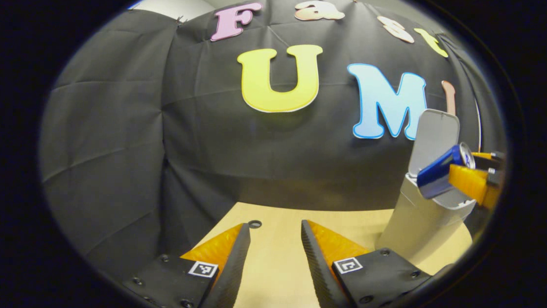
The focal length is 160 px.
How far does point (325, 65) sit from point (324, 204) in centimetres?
65.6

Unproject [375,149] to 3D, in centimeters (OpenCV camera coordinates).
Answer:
(38.3, -2.2, 49.7)

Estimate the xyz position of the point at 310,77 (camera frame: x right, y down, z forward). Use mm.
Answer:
(141, -328, 517)

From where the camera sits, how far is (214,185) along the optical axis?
2.475 feet

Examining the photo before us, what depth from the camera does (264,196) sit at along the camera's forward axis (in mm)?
698

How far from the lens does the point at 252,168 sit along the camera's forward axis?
26.17 inches

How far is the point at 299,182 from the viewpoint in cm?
63.9

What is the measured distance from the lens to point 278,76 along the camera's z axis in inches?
21.78

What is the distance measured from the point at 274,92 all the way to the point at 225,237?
0.572 m

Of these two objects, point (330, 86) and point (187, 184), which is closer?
point (330, 86)

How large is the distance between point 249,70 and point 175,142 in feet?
1.894

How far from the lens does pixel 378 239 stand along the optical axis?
0.428 meters

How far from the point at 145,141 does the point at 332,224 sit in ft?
3.425

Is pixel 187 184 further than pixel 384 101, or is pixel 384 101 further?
pixel 187 184

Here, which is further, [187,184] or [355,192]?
[187,184]

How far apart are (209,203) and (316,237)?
82.9 cm

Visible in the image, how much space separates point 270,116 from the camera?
598 millimetres

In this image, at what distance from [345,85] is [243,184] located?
64.8 centimetres

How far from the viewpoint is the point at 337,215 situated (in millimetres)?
646

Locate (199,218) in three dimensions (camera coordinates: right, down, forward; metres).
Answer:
(-0.469, 0.458, 0.832)

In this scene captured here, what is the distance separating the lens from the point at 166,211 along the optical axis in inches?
30.12

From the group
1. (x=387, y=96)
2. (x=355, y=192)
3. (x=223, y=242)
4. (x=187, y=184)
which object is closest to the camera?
(x=223, y=242)

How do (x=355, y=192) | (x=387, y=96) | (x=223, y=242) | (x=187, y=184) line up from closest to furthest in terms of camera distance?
(x=223, y=242) < (x=387, y=96) < (x=355, y=192) < (x=187, y=184)
